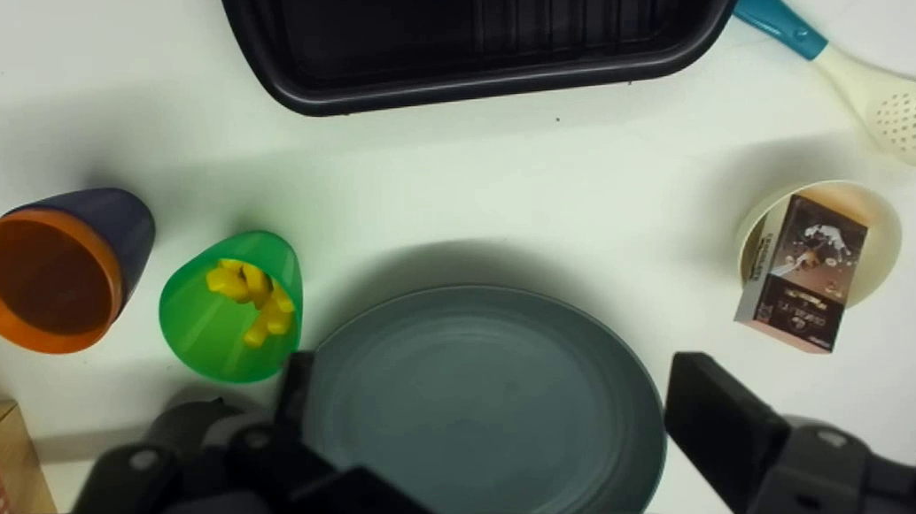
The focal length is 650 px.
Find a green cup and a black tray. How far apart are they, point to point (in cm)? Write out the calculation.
Green cup: at (193, 316), depth ≈ 37.6 cm
Black tray: at (503, 59), depth ≈ 34.7 cm
Difference in the image plane ≈ 22.2 cm
Depth difference = 37.6 − 34.7 = 2.9 cm
Straight-line distance = √(difference in the image plane² + depth difference²) = √(22.2² + 2.9²) = 22.4 cm
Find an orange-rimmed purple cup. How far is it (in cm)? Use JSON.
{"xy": [42, 280], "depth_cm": 37.5}
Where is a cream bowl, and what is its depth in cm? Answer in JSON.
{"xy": [874, 228], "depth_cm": 35.4}
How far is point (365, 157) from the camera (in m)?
0.38
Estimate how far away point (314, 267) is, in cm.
41.8
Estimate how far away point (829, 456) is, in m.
0.11
